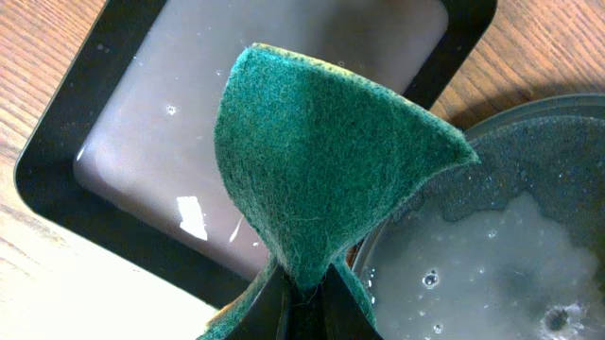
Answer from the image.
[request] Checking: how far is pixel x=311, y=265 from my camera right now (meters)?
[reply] It's about 0.081 m away.
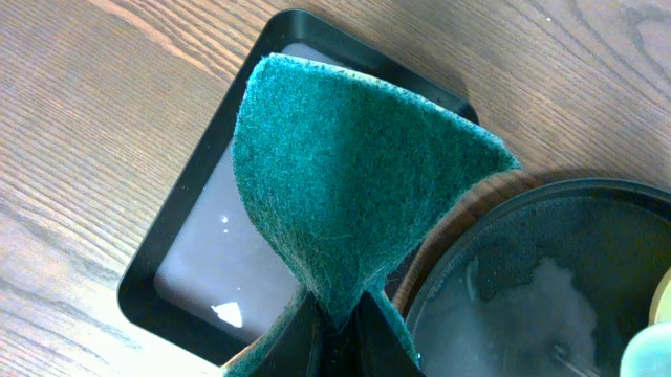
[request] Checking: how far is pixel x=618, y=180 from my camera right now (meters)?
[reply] It's about 0.302 m away.
